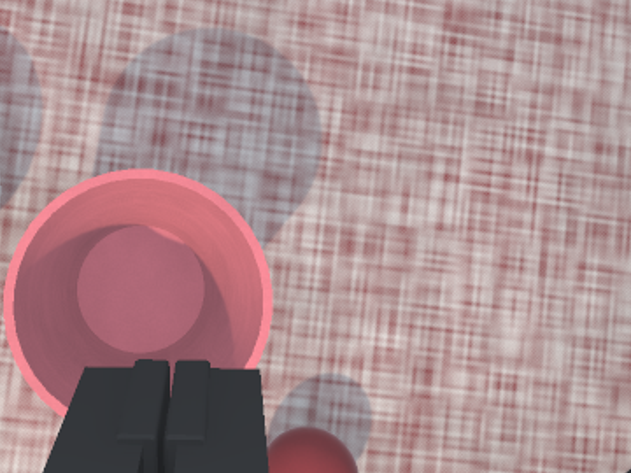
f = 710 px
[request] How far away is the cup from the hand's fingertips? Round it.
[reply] 16 centimeters
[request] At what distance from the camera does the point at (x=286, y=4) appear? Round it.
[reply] 31 centimeters
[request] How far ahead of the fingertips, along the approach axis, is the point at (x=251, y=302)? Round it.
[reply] 10 centimeters
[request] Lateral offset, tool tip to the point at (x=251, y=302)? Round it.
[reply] 2 centimeters right
